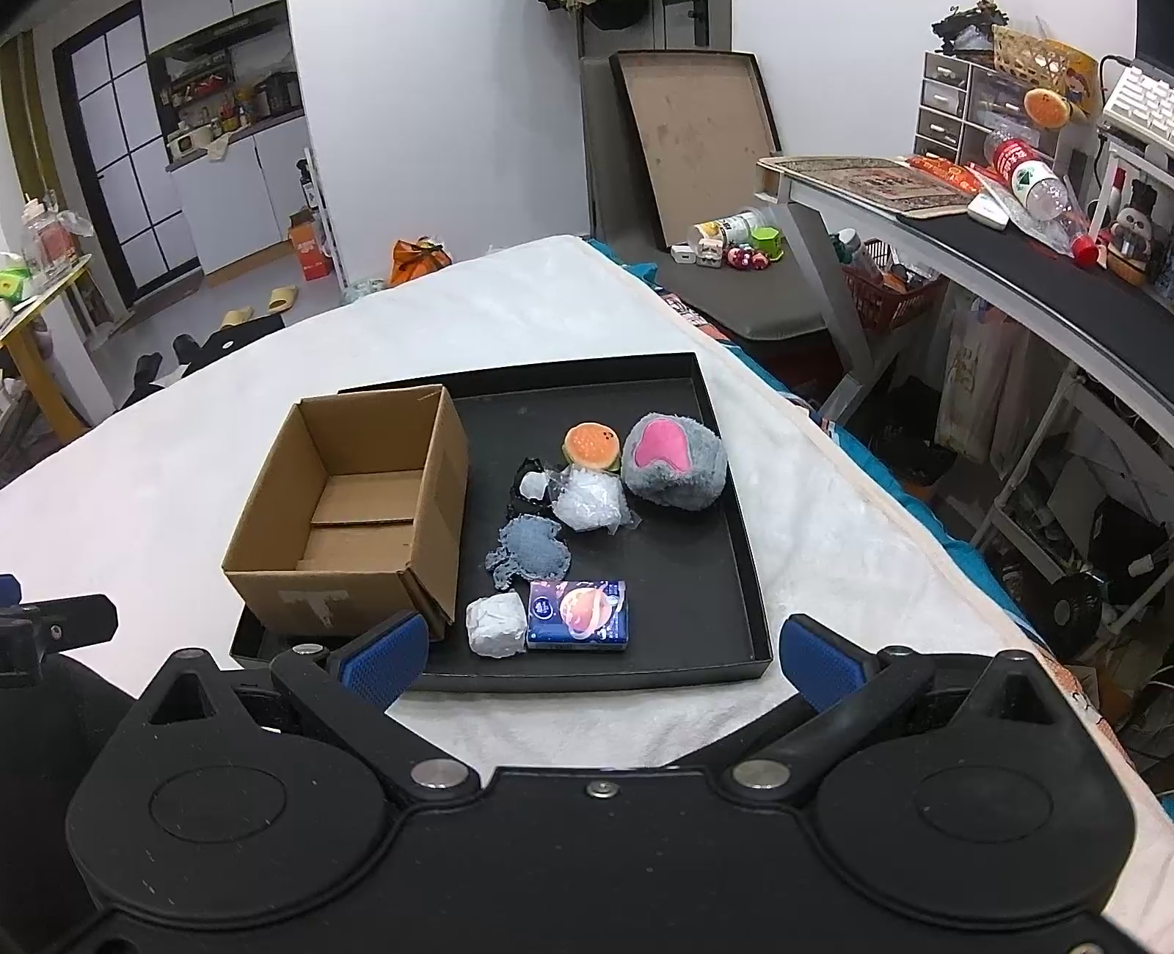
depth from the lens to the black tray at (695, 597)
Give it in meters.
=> 0.40 meters
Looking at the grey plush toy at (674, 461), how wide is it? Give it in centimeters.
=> 8 centimeters
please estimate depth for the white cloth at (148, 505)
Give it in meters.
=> 0.50 meters
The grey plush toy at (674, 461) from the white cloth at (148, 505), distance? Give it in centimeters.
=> 61 centimeters
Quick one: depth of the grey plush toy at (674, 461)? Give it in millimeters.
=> 405 millimeters
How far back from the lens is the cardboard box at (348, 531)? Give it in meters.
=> 0.44 meters
